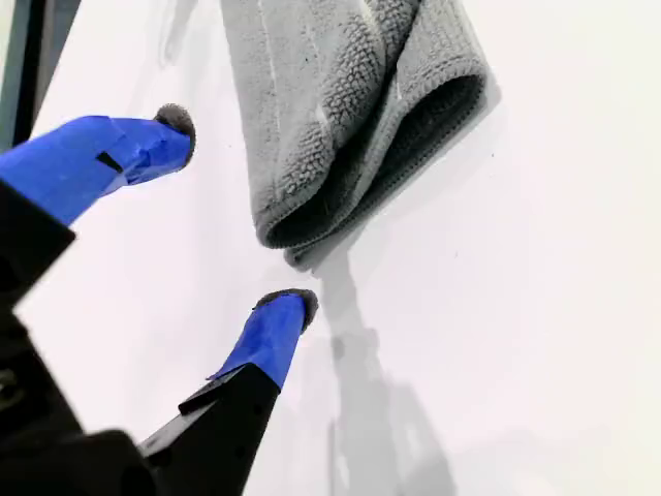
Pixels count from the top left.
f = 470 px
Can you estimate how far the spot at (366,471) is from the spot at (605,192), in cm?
Looks like 10.8 cm.
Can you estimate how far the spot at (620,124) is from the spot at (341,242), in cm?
Looks like 9.0 cm.
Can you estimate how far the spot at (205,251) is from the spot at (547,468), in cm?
Looks like 17.2 cm.
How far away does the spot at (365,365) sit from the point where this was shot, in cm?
The camera is 15.2 cm from the spot at (365,365).
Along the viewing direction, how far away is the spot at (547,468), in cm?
It's roughly 11.4 cm from the lens.
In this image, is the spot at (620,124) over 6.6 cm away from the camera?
yes
